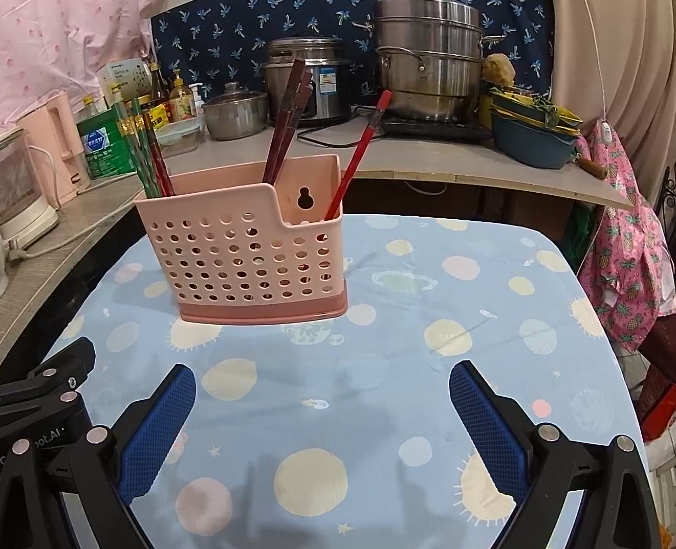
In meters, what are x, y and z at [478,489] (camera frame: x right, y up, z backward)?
(0.103, -0.153, -0.172)

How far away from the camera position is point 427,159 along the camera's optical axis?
23.00 inches

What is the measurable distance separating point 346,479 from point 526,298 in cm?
27.1

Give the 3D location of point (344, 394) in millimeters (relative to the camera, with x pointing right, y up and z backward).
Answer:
(6, -98, -245)

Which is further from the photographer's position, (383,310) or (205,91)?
(205,91)

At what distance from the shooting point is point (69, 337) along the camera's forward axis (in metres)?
0.291

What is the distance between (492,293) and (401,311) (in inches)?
4.35

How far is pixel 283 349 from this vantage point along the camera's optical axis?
28.4 cm

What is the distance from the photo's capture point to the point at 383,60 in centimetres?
62.5

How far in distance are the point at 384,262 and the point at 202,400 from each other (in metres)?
0.253

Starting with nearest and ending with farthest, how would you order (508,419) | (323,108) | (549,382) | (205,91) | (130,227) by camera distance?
(508,419)
(549,382)
(130,227)
(323,108)
(205,91)

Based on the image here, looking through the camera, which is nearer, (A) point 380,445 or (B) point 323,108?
(A) point 380,445

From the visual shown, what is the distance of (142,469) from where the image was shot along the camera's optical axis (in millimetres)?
61

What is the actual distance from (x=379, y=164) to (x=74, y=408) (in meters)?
0.573

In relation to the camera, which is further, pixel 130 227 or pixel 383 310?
pixel 130 227

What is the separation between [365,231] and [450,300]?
164 mm

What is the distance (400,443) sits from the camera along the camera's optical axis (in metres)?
0.209

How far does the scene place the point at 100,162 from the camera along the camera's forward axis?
561 mm

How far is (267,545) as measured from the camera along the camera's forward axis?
0.492 feet

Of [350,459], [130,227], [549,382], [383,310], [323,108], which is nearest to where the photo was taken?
[350,459]

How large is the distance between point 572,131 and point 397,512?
75.7 centimetres

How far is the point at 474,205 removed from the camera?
67.7 cm

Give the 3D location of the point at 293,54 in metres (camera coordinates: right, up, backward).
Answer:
(-0.107, 0.563, -0.664)
